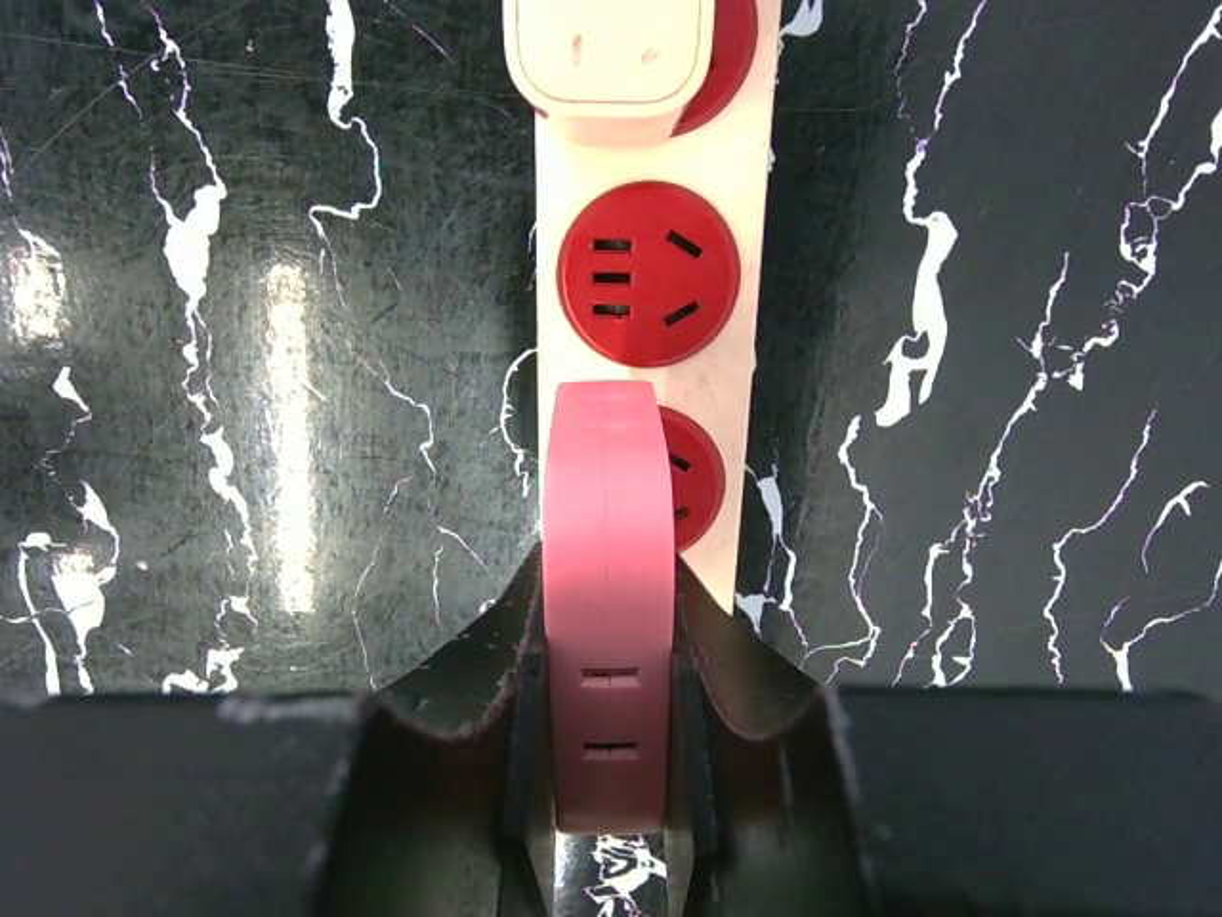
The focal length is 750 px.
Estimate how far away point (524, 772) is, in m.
0.09
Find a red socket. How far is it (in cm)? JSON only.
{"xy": [692, 480], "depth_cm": 16.0}
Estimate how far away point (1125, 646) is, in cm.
21.1
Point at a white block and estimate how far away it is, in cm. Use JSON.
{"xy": [608, 46], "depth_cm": 11.3}
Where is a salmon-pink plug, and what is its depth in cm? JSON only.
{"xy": [611, 575], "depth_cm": 9.9}
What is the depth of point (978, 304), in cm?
18.1
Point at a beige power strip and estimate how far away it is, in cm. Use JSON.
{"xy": [745, 213], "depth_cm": 14.6}
